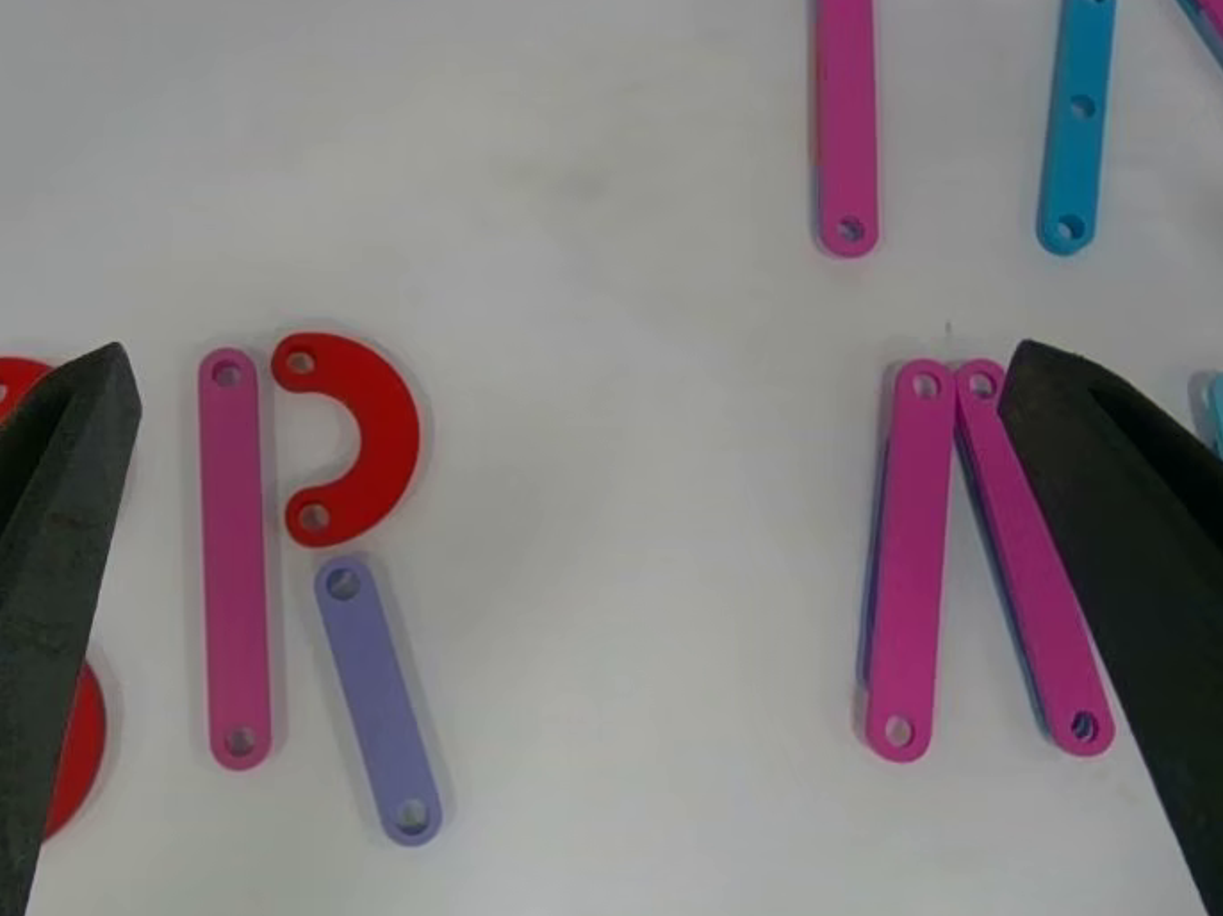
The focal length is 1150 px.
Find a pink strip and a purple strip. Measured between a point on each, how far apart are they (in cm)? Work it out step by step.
Pink strip: pixel (234, 560), depth ≈ 35.0 cm
Purple strip: pixel (375, 694), depth ≈ 34.3 cm
Offset across the image ≈ 5.8 cm
Depth offset = 35.0 − 34.3 = 0.7 cm
Total distance = √(offset across the image² + depth offset²) = √(5.8² + 0.7²) = 5.8 cm
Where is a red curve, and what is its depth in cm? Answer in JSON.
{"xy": [387, 433], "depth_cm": 36.7}
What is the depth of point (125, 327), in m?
0.373
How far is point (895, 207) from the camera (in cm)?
41.1
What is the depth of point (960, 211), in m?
0.412
